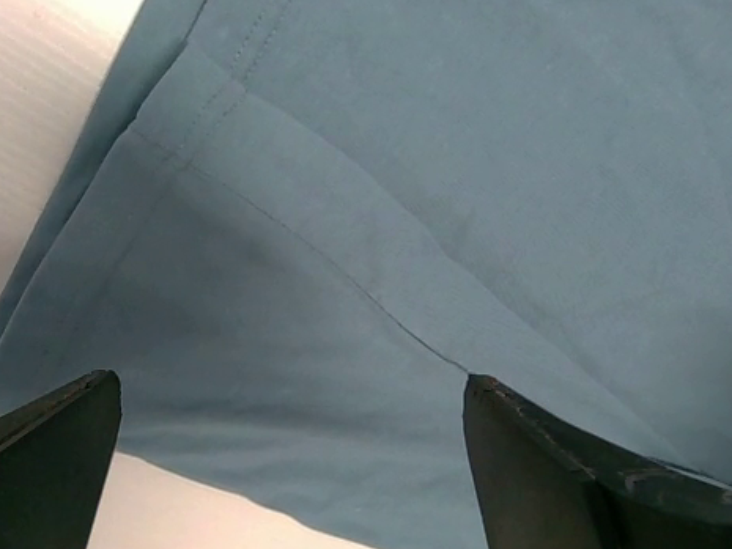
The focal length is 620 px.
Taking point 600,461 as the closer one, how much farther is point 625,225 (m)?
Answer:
0.188 m
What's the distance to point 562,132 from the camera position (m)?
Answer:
0.254 m
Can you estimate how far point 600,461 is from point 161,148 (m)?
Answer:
0.176 m
